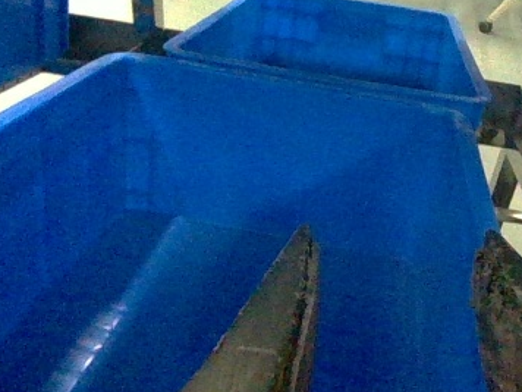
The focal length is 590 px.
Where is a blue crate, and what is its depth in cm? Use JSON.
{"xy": [377, 49], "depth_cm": 96.1}
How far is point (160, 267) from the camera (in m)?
0.514
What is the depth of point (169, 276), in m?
0.506
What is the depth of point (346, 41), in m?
0.960
